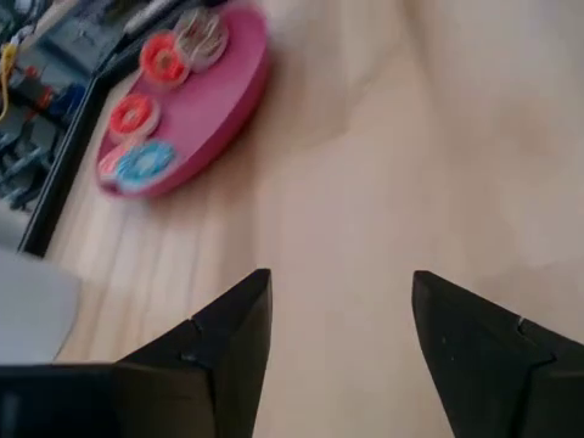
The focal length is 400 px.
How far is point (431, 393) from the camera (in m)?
0.139
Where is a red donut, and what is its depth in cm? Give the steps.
Pixel: (166, 71)
Edges: (151, 37), (172, 86)
Size in pixels = √((172 − 151)² + (86 − 37)²) = 53 px
True size ≈ 5.0 cm
Distance from the camera = focal length × true size ÷ size in pixels = 400 × 5.0 ÷ 53 = 37.7 cm
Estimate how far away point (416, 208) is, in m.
0.177
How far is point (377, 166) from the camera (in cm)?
20.1
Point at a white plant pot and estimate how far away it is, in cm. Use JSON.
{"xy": [4, 326], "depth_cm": 26.2}
